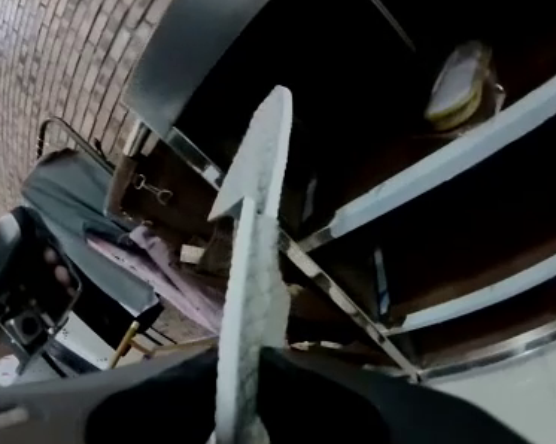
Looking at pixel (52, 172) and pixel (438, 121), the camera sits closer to pixel (438, 121).
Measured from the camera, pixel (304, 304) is 422 mm away.
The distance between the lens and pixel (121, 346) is 655 mm.
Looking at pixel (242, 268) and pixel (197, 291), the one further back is pixel (197, 291).
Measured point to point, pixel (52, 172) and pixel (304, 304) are 814 mm apart.
